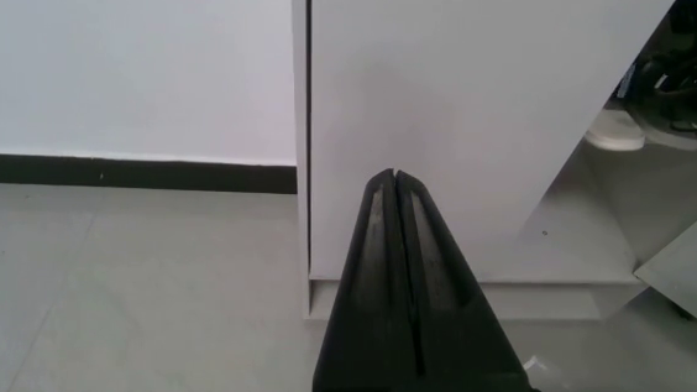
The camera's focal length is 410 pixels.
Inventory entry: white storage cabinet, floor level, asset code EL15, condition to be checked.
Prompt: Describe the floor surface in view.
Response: Smooth, pale grey floor

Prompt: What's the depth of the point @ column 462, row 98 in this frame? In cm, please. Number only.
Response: 25.8

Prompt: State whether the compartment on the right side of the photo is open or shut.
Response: The compartment is open, with its inside visible.

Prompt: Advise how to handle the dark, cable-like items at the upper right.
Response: Lift gently, without snagging or pulling

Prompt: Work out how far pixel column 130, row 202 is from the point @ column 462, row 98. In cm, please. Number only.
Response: 54.0

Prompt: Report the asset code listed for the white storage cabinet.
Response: The cabinet's asset code is EL15.

